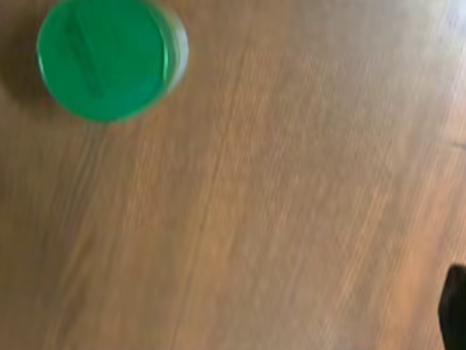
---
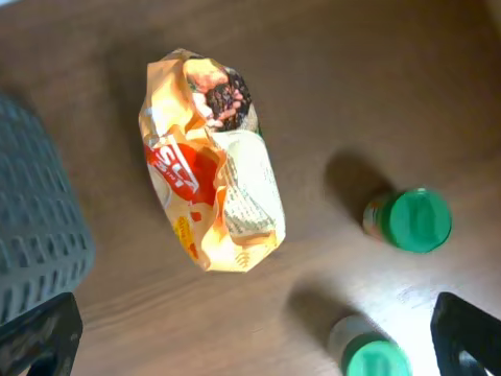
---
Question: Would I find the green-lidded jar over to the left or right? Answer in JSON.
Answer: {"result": "right"}

